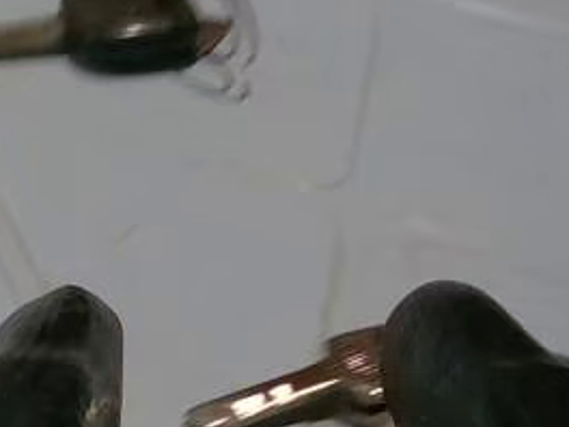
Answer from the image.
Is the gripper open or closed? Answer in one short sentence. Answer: The gripper is open.
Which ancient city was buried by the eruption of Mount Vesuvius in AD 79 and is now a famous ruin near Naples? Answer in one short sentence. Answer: The city was Pompeii.
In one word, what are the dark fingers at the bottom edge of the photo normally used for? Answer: Grasping
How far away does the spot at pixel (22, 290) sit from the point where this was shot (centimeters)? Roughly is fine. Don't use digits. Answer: fourteen centimetres
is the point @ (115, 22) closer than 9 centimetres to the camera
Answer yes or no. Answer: no
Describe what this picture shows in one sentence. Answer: Two dark fingers reach in from the bottom over a pale surface, with a shiny copper-coloured metal object beside the right one and a dark, brassy object at the top left.
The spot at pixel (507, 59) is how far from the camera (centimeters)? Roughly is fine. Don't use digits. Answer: twenty-four centimetres
